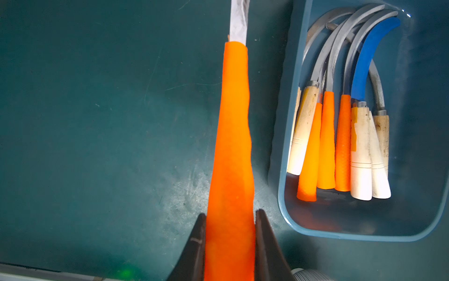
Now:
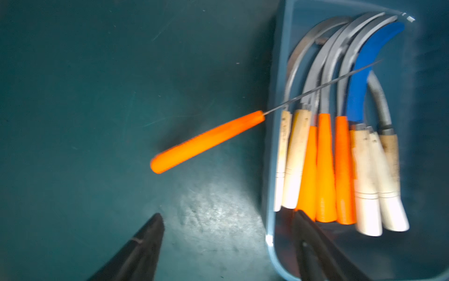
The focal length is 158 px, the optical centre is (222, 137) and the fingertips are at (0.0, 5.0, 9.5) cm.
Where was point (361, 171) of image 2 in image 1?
[360, 143]
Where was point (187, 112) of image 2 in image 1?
[206, 81]
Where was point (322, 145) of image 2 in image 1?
[326, 120]
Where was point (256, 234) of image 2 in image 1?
[261, 200]
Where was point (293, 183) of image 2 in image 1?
[299, 152]
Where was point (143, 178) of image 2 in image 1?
[160, 141]
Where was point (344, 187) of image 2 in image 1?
[343, 158]
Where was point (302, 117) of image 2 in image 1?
[311, 93]
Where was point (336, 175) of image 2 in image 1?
[337, 147]
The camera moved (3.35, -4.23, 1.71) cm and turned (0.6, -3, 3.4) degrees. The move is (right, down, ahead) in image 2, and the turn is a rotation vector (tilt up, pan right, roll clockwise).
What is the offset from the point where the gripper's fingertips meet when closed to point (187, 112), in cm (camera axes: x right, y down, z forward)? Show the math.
Match in image 1: (206, 81)
Lens distortion: small, but non-square pixels can throw off triangulation
Depth by eye ≈ 22.0 cm
Right of the camera ≈ -4.9 cm
Down from the camera ≈ -3.3 cm
Offset = (right, down, depth) - fingertips = (-4.9, -3.3, 22.0) - (0.0, 5.0, 9.5) = (-4.9, -8.3, 12.5) cm
Between the fingers? no
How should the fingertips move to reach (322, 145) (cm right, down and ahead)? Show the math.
Match in image 1: (326, 120)
Lens distortion: small, but non-square pixels can throw off triangulation
Depth by eye ≈ 22.2 cm
Right of the camera = (x - centre x) * depth / focal length = (322 - 222) * 22.2 / 158 = 14.1 cm
Down from the camera = (y - centre y) * depth / focal length = (145 - 137) * 22.2 / 158 = 1.1 cm
Offset = (right, down, depth) - fingertips = (14.1, 1.1, 22.2) - (0.0, 5.0, 9.5) = (14.1, -3.9, 12.7) cm
Between the fingers? no
